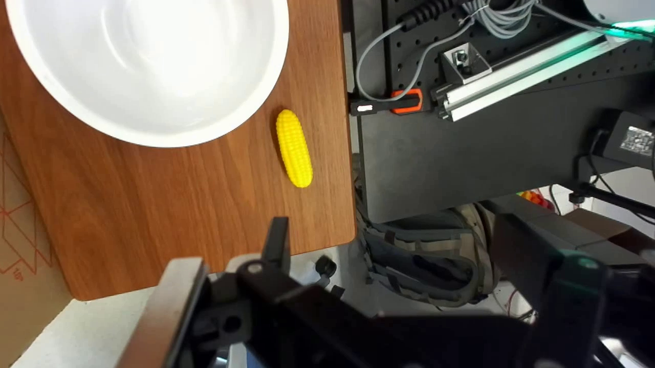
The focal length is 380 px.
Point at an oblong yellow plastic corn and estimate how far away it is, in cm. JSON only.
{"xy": [294, 151], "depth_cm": 41.0}
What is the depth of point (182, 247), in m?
0.437
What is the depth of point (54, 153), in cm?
37.5
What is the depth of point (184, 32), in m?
0.365
